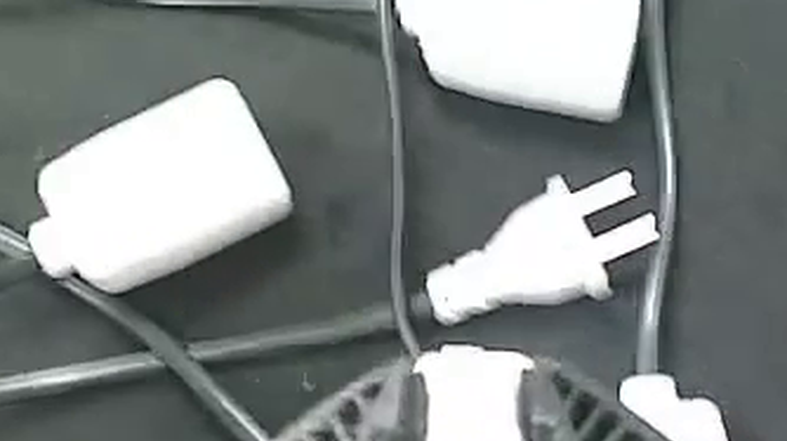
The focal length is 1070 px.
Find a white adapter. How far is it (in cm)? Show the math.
Pixel: (180, 180)
Endpoints: (34, 253), (262, 140)
Span in pixels = √((262 - 34)² + (253 - 140)²) = 254 px
True span ≈ 5.8 cm
Depth = focal length × true span / span in pixels = 1070 × 5.8 / 254 = 24.4 cm
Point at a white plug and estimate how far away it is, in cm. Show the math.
Pixel: (543, 258)
Endpoints: (460, 258), (653, 225)
Span in pixels = √((653 - 460)² + (258 - 225)²) = 196 px
True span ≈ 4.5 cm
Depth = focal length × true span / span in pixels = 1070 × 4.5 / 196 = 24.6 cm
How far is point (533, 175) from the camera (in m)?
0.258
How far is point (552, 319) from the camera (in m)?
0.243
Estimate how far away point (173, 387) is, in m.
0.244
